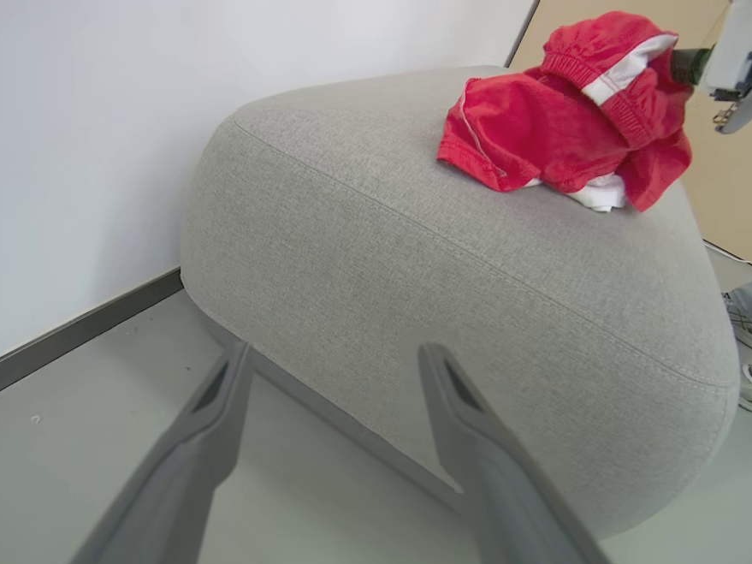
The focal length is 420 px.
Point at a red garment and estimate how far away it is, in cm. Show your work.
Position in the image: (574, 121)
Opposite edges: (465, 88), (682, 118)
Apparent span = √((682 − 465)² + (118 − 88)²) = 219 px
Real span ≈ 17.9 cm
Distance = focal length × real span ÷ apparent span = 420 × 17.9 ÷ 219 = 34.3 cm
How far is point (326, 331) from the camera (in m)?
0.40
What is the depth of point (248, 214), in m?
0.40
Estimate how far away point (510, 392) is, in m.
0.33
